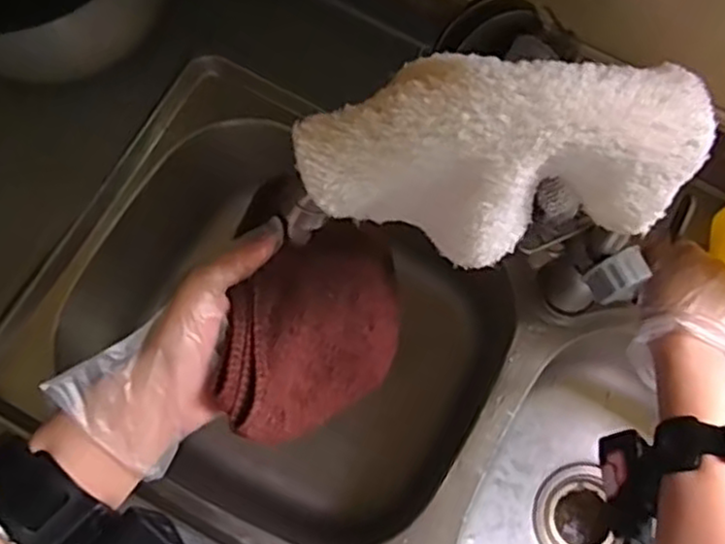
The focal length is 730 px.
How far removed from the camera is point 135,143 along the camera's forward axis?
0.679 meters

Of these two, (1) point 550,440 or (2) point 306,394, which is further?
(1) point 550,440

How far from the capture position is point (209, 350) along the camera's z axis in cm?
40.8

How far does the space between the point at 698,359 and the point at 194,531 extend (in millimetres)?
408

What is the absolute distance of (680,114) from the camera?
30.7cm

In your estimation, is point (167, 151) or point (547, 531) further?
point (547, 531)

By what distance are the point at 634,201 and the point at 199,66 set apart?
470mm

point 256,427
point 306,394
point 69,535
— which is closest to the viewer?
point 69,535

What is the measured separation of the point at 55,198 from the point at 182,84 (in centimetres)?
15.4

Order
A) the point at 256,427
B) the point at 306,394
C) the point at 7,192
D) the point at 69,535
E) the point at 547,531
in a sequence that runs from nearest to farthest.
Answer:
the point at 69,535 < the point at 256,427 < the point at 306,394 < the point at 7,192 < the point at 547,531

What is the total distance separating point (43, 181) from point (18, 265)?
3.10 inches

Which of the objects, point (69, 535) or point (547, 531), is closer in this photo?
point (69, 535)

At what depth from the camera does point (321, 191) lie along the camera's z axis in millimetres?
315

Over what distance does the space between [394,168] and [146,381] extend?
0.183m

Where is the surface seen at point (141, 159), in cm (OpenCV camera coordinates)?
(-20.3, -10.3, 68.0)

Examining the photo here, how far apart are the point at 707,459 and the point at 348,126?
0.281m

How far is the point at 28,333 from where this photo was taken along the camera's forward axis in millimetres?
647

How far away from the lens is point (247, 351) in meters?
0.416

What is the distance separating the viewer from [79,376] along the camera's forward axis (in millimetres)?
377

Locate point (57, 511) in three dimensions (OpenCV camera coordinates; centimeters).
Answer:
(-14.9, 11.7, 36.5)

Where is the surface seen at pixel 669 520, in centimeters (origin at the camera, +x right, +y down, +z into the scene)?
(16.8, 13.6, 38.8)

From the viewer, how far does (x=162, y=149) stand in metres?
0.686

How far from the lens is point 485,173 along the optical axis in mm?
302
